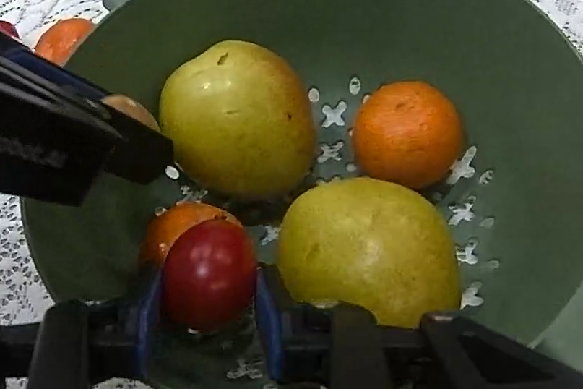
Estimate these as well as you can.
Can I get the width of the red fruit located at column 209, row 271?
2.5 cm

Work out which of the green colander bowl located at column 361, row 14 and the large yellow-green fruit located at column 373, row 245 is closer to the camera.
the large yellow-green fruit

